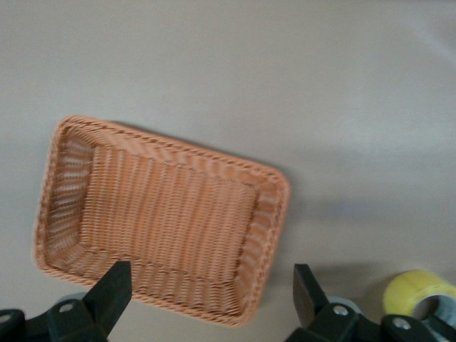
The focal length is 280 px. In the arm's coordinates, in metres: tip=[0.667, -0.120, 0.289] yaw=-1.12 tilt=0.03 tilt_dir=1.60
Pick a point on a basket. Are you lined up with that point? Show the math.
Basket: pixel (68, 150)
Where the gripper would land: (228, 199)
Gap right in the picture ~ -0.235 m
Gap up in the picture ~ 0.084 m
Picture right, in the arm's axes = (cos(yaw), sin(yaw)) = (cos(-1.12), sin(-1.12)) = (0.436, -0.900)
Picture up, in the arm's axes = (-sin(yaw), cos(yaw)) = (0.900, 0.436)
Move = gap right * picture right + gap up * picture up = -0.235 * (0.436, -0.900) + 0.084 * (0.900, 0.436) = (-0.027, 0.248) m
Target = tip + move = (0.667, -0.120) + (-0.027, 0.248) = (0.640, 0.128) m
Length of the move = sqrt((-0.027)**2 + 0.248**2) = 0.249 m
Lined up (within 0.02 m)? 0.249 >= 0.02, so no
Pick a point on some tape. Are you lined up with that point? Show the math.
Tape: pixel (412, 292)
Where the gripper would land: (228, 199)
Gap right in the picture ~ 0.280 m
Gap up in the picture ~ -0.147 m
Picture right, in the arm's axes = (cos(yaw), sin(yaw)) = (cos(-1.12), sin(-1.12)) = (0.436, -0.900)
Picture up, in the arm's axes = (-sin(yaw), cos(yaw)) = (0.900, 0.436)
Move = gap right * picture right + gap up * picture up = 0.280 * (0.436, -0.900) + (-0.147) * (0.900, 0.436) = (-0.010, -0.316) m
Target = tip + move = (0.667, -0.120) + (-0.010, -0.316) = (0.657, -0.436) m
Length of the move = sqrt((-0.010)**2 + (-0.316)**2) = 0.316 m
Lined up (within 0.02 m)? 0.316 >= 0.02, so no
